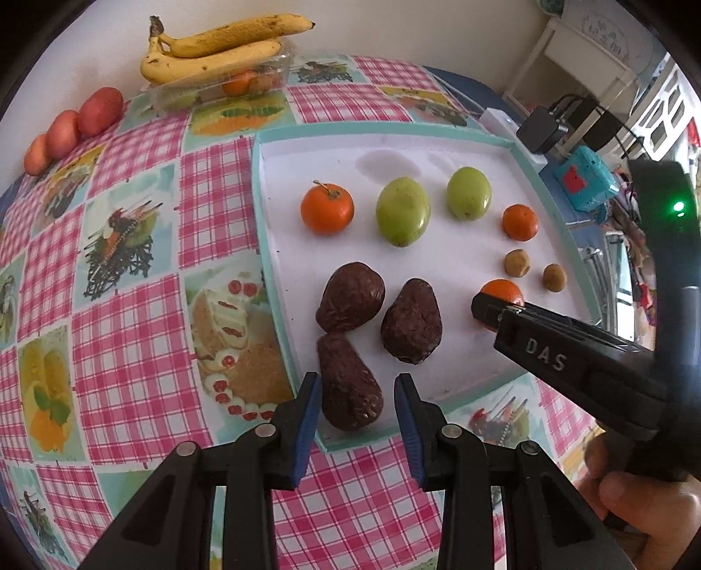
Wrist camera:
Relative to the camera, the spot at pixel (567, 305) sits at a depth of 215 mm.
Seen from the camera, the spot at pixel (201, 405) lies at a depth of 138 mm.
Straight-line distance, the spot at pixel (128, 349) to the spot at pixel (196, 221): 108 mm.
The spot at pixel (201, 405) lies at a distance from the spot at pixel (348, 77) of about 414 mm.
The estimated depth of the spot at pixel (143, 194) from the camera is 167 mm.
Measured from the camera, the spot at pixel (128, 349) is 136 mm away.
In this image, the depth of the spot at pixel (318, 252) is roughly 178 mm.
